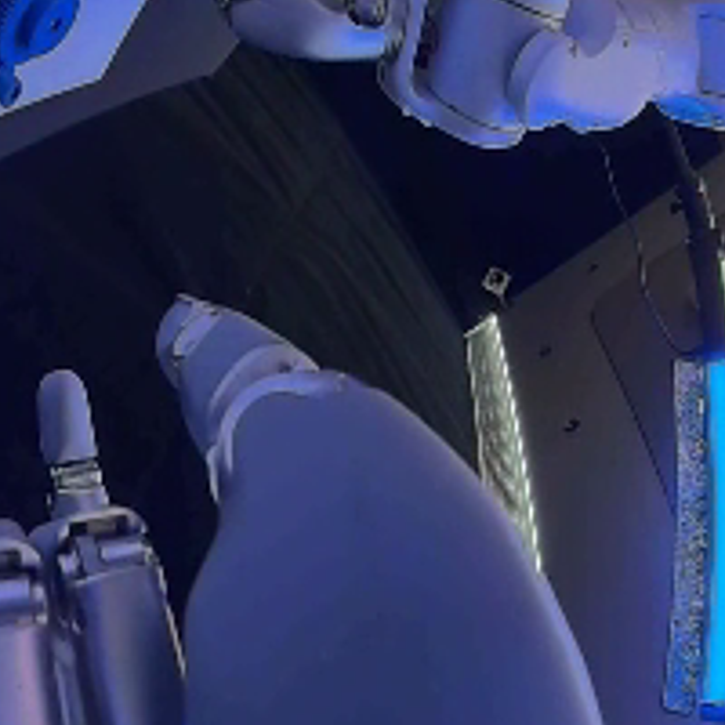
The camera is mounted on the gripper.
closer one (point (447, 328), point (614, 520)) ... point (614, 520)
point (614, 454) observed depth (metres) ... 1.80
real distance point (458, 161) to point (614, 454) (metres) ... 1.52
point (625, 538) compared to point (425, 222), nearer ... point (625, 538)
